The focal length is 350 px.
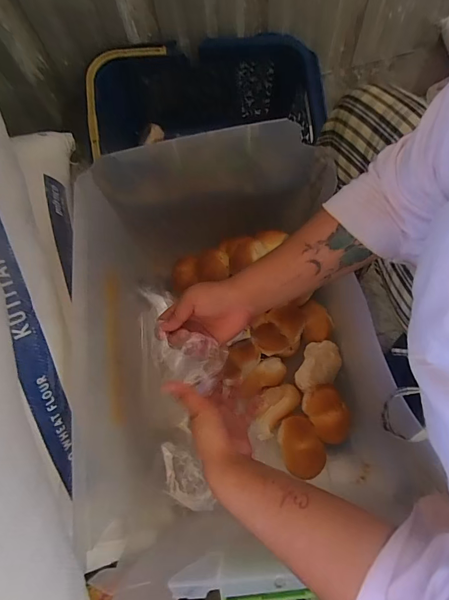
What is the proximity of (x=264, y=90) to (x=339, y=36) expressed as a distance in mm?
214

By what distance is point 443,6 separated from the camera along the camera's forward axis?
2.584 feet

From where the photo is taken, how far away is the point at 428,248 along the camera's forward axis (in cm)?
24.1

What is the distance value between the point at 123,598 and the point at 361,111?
0.622 meters

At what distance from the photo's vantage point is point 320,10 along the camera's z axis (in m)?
0.732

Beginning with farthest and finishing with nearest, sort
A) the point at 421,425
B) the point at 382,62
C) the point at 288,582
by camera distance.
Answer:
the point at 382,62, the point at 421,425, the point at 288,582

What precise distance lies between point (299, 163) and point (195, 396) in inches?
16.33

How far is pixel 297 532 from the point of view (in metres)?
0.275

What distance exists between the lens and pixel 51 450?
1.270 ft

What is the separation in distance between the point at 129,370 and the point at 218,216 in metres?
0.326

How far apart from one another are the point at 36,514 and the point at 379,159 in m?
0.430

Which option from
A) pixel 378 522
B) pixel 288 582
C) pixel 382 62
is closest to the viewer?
pixel 378 522

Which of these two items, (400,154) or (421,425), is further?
(421,425)

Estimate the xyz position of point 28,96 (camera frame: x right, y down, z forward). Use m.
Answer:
(-0.387, -0.403, 0.728)

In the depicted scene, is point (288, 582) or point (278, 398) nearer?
point (288, 582)

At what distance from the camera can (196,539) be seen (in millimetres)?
463

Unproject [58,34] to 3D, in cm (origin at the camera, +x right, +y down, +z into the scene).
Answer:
(-28.8, -46.2, 63.9)

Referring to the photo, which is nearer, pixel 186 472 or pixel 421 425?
pixel 421 425

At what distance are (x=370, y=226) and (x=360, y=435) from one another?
1.289ft

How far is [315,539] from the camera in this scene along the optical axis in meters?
0.268

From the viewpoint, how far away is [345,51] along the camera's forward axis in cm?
82.6

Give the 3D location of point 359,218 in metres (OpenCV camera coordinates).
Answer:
(0.134, -0.080, 0.346)

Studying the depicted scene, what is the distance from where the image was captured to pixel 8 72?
683mm
